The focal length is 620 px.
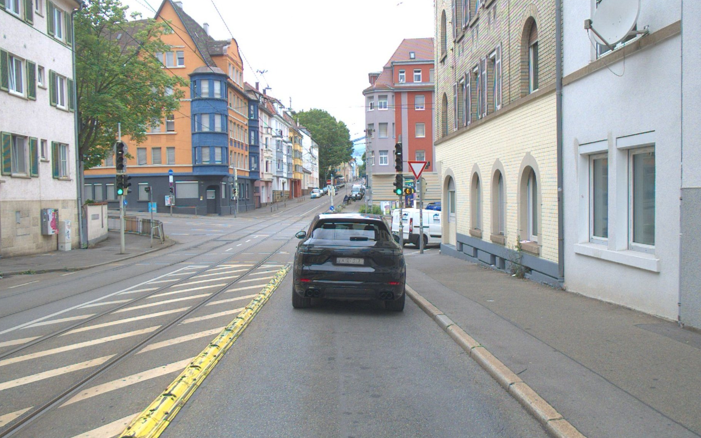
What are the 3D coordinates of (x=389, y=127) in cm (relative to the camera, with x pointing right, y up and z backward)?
(490, 1105, -7790)

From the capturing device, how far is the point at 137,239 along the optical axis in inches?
1368

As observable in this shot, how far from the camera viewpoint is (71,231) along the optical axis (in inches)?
1080

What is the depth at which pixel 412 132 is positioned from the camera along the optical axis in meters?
78.3

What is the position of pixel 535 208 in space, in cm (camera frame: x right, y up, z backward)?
(443, 24, -1483)

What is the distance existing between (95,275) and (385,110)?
63.6 m

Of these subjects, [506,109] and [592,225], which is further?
[506,109]

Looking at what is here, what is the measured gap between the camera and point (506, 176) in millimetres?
16189

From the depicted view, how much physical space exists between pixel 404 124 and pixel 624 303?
6981 cm

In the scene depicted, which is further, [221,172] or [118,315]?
[221,172]

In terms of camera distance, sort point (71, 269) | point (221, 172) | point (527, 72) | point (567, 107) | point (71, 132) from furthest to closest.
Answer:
point (221, 172)
point (71, 132)
point (71, 269)
point (527, 72)
point (567, 107)

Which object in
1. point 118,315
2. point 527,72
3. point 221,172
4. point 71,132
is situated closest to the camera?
point 118,315

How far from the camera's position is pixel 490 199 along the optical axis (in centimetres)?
1802

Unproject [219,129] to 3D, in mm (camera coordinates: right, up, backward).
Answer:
(-13975, 9126, -65963)

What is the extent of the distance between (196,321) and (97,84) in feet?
106

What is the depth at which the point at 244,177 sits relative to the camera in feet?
259

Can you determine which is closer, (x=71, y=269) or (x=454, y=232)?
(x=71, y=269)

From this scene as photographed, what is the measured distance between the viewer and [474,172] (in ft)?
65.2

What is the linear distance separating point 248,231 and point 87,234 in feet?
45.5

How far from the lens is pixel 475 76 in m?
19.9

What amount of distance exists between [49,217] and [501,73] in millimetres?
18991

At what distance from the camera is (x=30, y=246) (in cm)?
2439

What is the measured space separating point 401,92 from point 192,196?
95.0 ft
